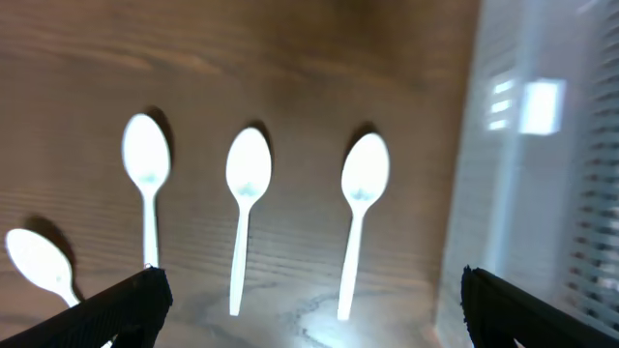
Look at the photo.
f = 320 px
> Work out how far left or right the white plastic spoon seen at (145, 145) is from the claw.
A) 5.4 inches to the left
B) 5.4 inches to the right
A
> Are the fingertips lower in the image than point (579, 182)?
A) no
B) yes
B
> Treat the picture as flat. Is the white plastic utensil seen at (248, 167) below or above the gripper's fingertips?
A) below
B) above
B
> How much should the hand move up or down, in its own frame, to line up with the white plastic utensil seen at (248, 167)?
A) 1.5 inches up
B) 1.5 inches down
B
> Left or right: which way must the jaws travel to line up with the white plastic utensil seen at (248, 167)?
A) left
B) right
A
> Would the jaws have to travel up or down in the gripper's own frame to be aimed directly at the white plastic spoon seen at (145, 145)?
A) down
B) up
A
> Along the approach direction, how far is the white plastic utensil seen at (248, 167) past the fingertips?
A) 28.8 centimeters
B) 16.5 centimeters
B
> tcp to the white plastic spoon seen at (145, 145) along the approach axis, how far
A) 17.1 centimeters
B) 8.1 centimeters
A
